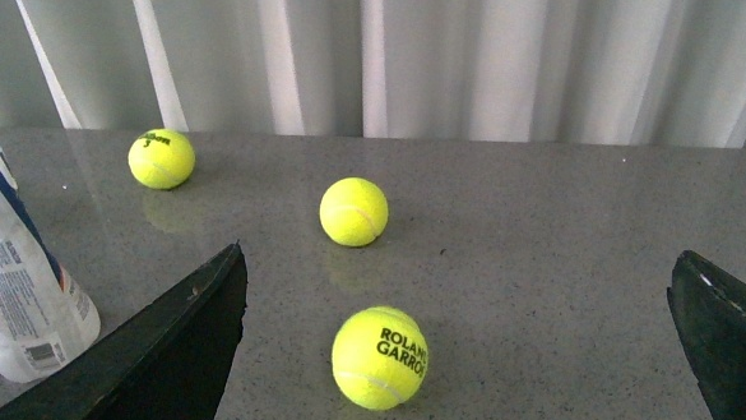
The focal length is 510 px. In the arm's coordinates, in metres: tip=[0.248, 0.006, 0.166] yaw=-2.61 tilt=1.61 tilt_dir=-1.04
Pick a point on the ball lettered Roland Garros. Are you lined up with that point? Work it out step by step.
Ball lettered Roland Garros: pixel (379, 356)
Spot straight below the gripper: below the picture
Offset right in the picture ≈ -0.032 m
Offset up in the picture ≈ 0.150 m
Picture right, in the arm's axes = (cos(yaw), sin(yaw)) = (cos(-2.61), sin(-2.61)) = (-0.862, -0.507)
Picture up, in the arm's axes = (-sin(yaw), cos(yaw)) = (0.507, -0.862)
Move = offset right × picture right + offset up × picture up = -0.032 × (-0.862, -0.507) + 0.150 × (0.507, -0.862) = (0.104, -0.113) m
New position = tip + move = (0.248, 0.006) + (0.104, -0.113) = (0.352, -0.107) m
Distance to move = √(0.104² + (-0.113)²) = 0.154 m
Lined up (within 0.02 m)? 0.154 ≥ 0.02, so no
